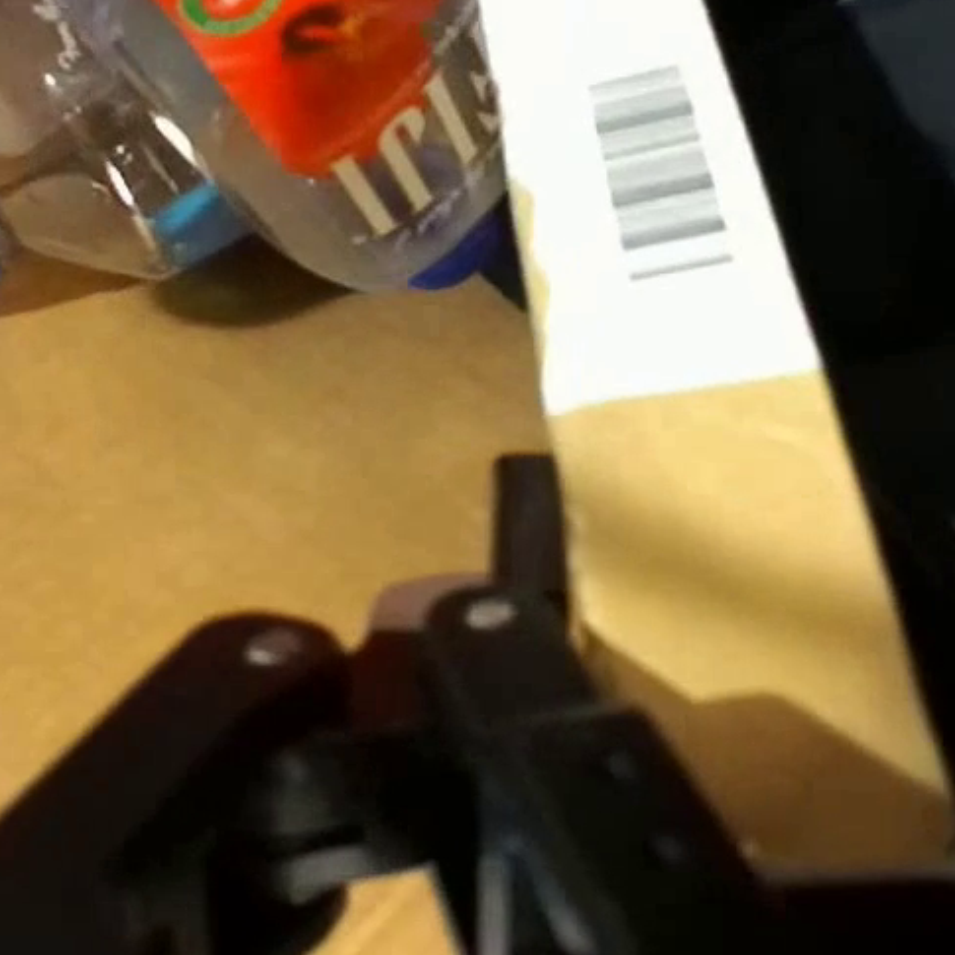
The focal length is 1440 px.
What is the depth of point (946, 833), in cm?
12.4
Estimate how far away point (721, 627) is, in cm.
13.7
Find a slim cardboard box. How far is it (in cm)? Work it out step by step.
Location: (705, 493)
Edges: (536, 355), (792, 277)
Apparent span = sqrt((792 - 536)^2 + (355 - 277)^2) = 268 px
Physical span: about 2.8 cm
Depth = focal length * physical span / apparent span = 1440 * 2.8 / 268 = 15.0 cm
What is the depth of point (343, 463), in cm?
32.3
